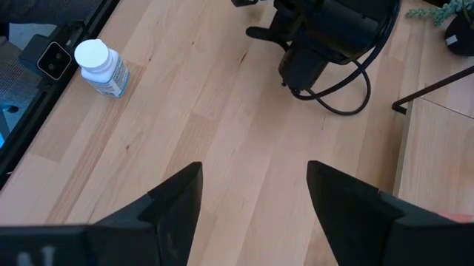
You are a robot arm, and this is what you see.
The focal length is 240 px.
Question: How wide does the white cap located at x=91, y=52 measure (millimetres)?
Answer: I'd put it at 40 mm.

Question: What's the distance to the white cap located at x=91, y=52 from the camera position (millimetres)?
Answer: About 298 mm.

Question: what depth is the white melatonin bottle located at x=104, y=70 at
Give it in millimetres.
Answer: About 309 mm from the camera.

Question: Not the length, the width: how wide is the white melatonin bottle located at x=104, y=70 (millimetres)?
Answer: I'd estimate 54 mm.

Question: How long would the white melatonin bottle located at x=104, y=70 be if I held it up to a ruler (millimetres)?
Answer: Roughly 83 mm at its longest.

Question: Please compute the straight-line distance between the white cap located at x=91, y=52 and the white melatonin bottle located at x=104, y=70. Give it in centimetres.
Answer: It comes to 2.5 cm.

